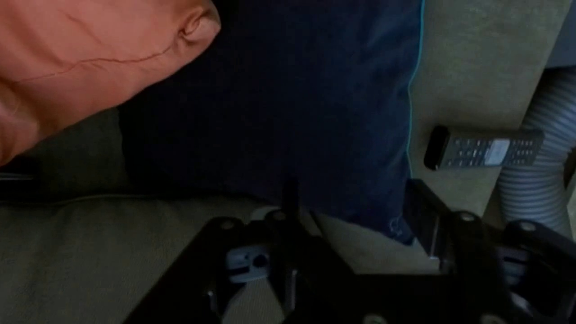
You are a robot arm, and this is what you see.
Quick sanity check: the point at <335, 134> more than 0.74 meters out from the camera? (yes/no)
=> No
checking depth order, the point at <314, 14> or the point at <415, 125> nearer the camera?
=> The point at <314, 14>
Where along the depth axis is the point at <276, 102>, counting from the camera?
=> 0.353 meters
Tell which is farther away: the point at <104, 75> or the point at <487, 38>.
=> The point at <487, 38>
